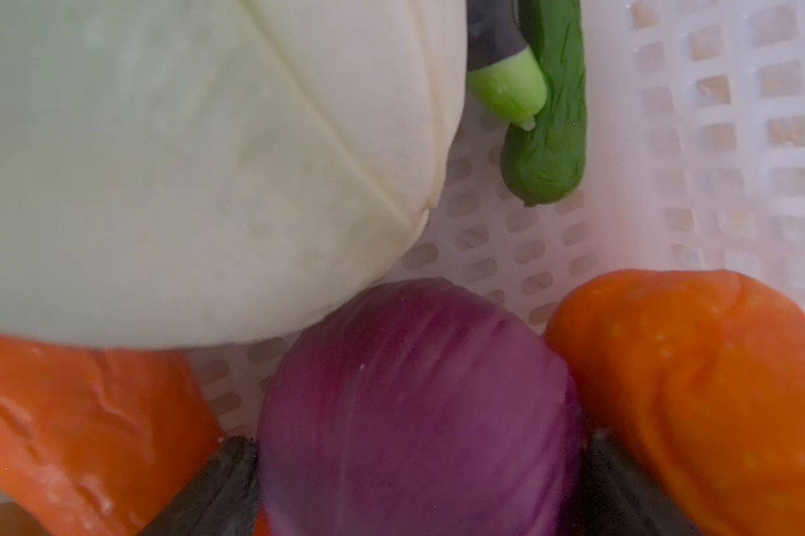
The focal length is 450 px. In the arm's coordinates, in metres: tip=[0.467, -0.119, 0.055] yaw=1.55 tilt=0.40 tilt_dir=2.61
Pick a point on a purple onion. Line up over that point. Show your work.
Purple onion: at (419, 382)
Going straight down, the gripper lands at: (411, 466)
Offset right in the image ≈ -0.002 m
Offset up in the image ≈ 0.025 m
Image right, in the arm's axes = (cos(yaw), sin(yaw)) = (cos(1.55), sin(1.55)) = (0.021, 1.000)
Image up, in the arm's axes = (-sin(yaw), cos(yaw)) = (-1.000, 0.021)
Move = offset right * image right + offset up * image up = -0.002 * (0.021, 1.000) + 0.025 * (-1.000, 0.021) = (-0.025, -0.001) m
Goal = tip + move = (0.467, -0.119) + (-0.025, -0.001) = (0.442, -0.120) m
Length of the move = sqrt((-0.025)^2 + (-0.001)^2) = 0.025 m
Already lined up (within 0.02 m)? 0.025 >= 0.02, so no
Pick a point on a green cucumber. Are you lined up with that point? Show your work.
Green cucumber: at (544, 30)
Going straight down, the gripper lands at: (411, 466)
Offset right in the image ≈ 0.040 m
Offset up in the image ≈ 0.090 m
Image right, in the arm's axes = (cos(yaw), sin(yaw)) = (cos(1.55), sin(1.55)) = (0.021, 1.000)
Image up, in the arm's axes = (-sin(yaw), cos(yaw)) = (-1.000, 0.021)
Move = offset right * image right + offset up * image up = 0.040 * (0.021, 1.000) + 0.090 * (-1.000, 0.021) = (-0.089, 0.042) m
Goal = tip + move = (0.467, -0.119) + (-0.089, 0.042) = (0.378, -0.077) m
Length of the move = sqrt((-0.089)^2 + 0.042^2) = 0.098 m
Lined up (within 0.02 m)? 0.098 >= 0.02, so no
